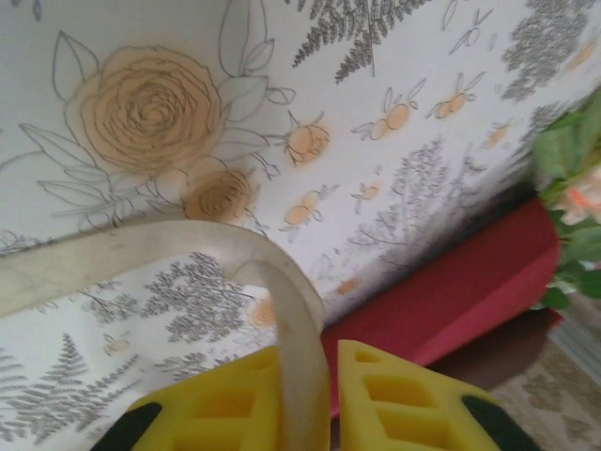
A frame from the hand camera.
How should the TCP move, along its own three axes, to reach the cream ribbon? [meters] 0.086 m to the left, 0.006 m up and 0.031 m forward to get there.
